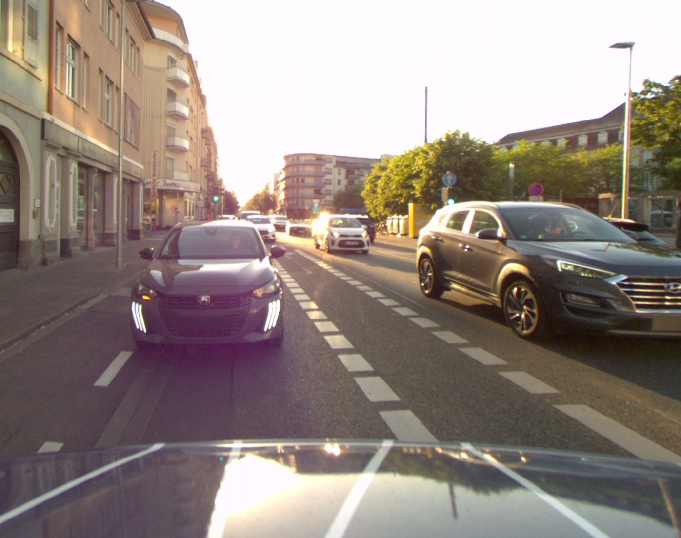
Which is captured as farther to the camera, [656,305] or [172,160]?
[172,160]

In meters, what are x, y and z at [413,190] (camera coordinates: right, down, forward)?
(5.13, -5.96, 35.27)

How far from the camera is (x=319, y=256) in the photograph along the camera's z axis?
1730 centimetres

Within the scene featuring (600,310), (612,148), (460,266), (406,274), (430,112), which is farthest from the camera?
(612,148)

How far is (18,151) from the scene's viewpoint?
28.6 ft

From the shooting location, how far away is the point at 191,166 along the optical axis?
44.9m

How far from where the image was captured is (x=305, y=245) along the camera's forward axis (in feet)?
75.1

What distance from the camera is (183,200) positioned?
39854mm

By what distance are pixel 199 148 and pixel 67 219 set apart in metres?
44.3

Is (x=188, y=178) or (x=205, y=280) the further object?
(x=188, y=178)

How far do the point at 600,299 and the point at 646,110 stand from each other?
18.3 meters

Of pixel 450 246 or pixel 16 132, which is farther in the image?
pixel 16 132

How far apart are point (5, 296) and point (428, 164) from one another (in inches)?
1089

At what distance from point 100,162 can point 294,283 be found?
359 inches

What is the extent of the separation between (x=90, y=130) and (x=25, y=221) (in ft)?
17.5

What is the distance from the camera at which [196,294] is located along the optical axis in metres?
4.36

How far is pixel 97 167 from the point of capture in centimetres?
1421

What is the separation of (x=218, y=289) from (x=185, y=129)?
129 feet

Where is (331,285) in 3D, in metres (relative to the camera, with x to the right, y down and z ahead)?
(-0.29, 0.35, 10.48)

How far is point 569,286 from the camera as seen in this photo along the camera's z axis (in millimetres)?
5450

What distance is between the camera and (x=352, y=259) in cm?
1624

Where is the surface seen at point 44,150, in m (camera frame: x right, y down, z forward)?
(-7.56, -2.97, 9.81)

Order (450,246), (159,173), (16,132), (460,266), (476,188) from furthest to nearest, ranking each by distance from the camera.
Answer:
(159,173) → (476,188) → (16,132) → (450,246) → (460,266)
